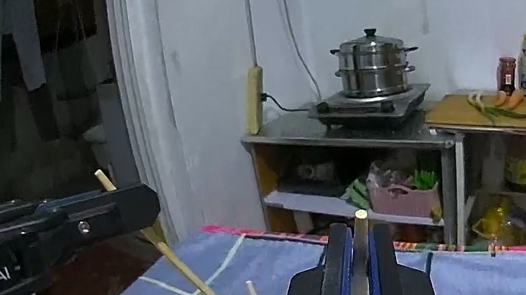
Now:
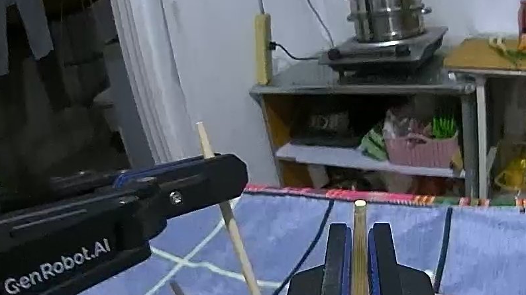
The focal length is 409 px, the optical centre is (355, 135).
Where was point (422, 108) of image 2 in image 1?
[405, 160]
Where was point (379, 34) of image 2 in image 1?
[365, 90]
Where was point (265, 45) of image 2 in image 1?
[256, 97]
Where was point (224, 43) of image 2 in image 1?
[219, 93]
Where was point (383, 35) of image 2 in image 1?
[369, 91]
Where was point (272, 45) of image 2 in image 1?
[263, 96]
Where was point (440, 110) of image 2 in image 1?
[422, 163]
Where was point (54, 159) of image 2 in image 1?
[40, 191]
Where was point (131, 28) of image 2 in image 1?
[131, 72]
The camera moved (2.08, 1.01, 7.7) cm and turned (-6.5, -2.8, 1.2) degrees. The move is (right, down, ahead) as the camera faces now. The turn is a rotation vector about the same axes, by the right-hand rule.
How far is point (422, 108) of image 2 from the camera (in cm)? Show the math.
Match in image 1: (405, 160)
Lens distortion: small
Corrected for the turn = (405, 160) rotated by (6.5, 2.8, -1.2) degrees = (425, 112)
Disparity in y = 112 - 108 = 4 px, too small to triangulate
Estimated depth ~ 120.3 cm
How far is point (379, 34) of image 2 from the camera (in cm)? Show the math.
Match in image 1: (365, 90)
Lens distortion: small
Corrected for the turn = (365, 90) rotated by (6.5, 2.8, -1.2) degrees = (384, 42)
Disparity in y = 42 - 34 = 8 px, too small to triangulate
Estimated depth ~ 125.7 cm
